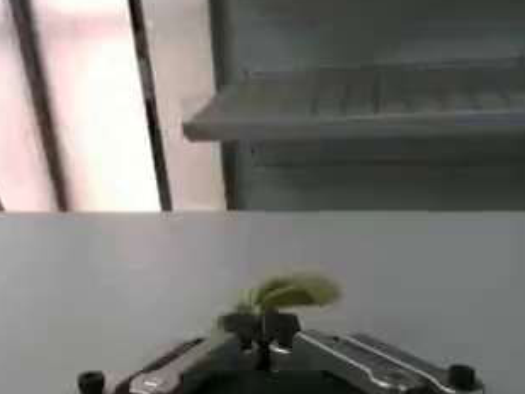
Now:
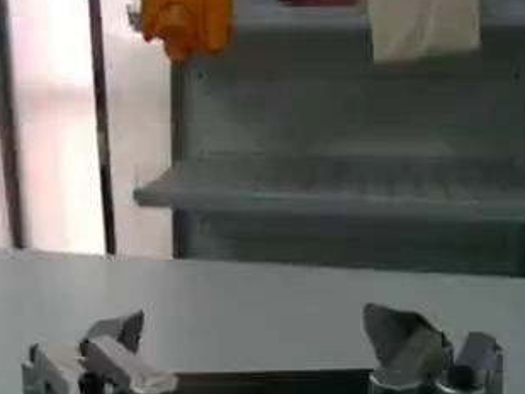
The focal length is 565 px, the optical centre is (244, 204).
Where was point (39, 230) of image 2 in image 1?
[80, 171]
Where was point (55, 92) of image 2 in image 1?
[83, 21]
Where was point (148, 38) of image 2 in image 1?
out of view
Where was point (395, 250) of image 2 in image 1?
[470, 167]
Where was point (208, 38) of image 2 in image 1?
out of view
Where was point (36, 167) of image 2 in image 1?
[69, 104]
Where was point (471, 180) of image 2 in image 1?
out of view
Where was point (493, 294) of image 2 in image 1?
out of view
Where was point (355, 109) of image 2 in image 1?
[422, 10]
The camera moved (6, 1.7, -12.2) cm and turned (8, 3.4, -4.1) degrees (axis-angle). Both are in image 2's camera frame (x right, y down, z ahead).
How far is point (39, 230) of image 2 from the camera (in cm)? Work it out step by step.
Same point in image 1: (80, 171)
Lens distortion: small
Corrected for the turn = (80, 171) rotated by (-8, -3.4, 4.1) degrees = (43, 237)
Parallax in y = 237 - 230 = 7 px, too small to triangulate
Estimated depth ≈ 200.9 cm
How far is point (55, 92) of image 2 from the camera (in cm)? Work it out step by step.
Same point in image 1: (83, 21)
Lens distortion: small
Corrected for the turn = (83, 21) rotated by (-8, -3.4, 4.1) degrees = (63, 91)
Parallax in x = 63 - 55 = 8 px, too small to triangulate
Estimated depth ≈ 186.0 cm
